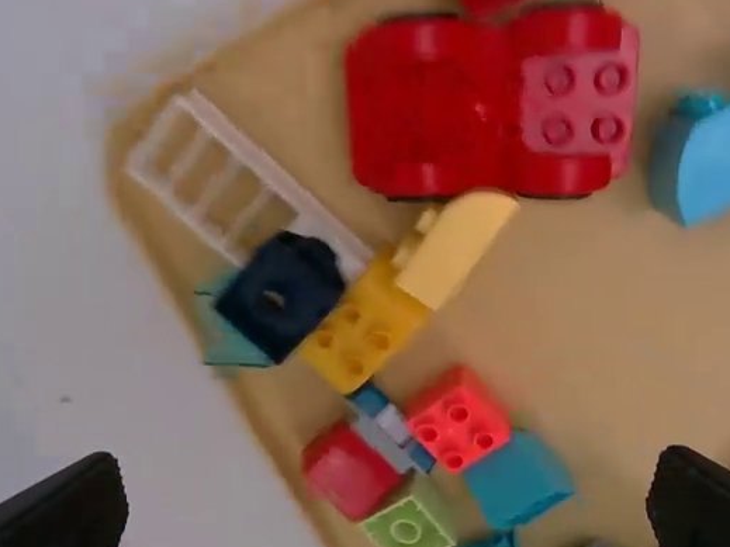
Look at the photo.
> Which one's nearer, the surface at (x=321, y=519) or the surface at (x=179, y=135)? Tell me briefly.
The surface at (x=179, y=135) is nearer.
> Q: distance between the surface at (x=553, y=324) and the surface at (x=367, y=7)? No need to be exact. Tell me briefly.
Looks like 148 mm.
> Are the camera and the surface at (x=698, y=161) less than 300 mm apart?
Yes
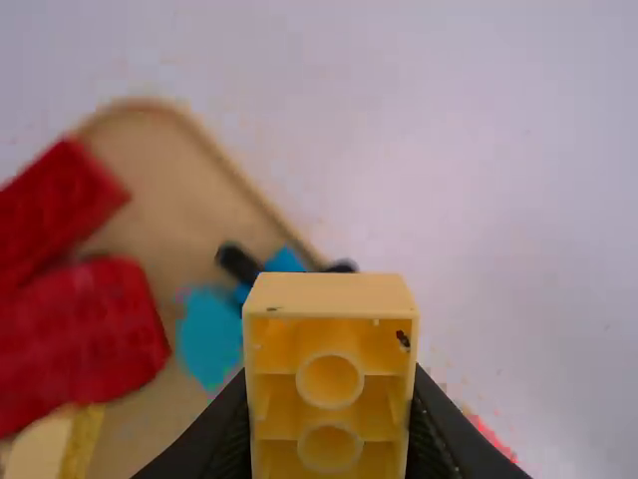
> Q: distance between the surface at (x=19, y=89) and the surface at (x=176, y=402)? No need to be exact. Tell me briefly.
Looks like 165 mm.
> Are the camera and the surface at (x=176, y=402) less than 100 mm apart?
No
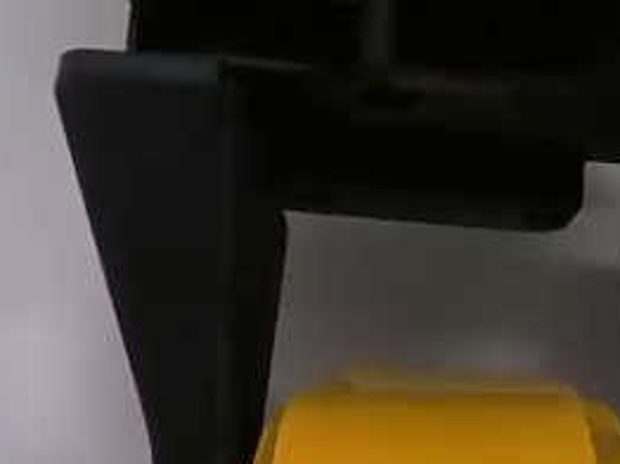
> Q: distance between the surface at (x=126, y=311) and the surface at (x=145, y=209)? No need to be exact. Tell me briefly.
Looks like 12 mm.
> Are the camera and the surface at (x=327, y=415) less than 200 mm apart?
Yes
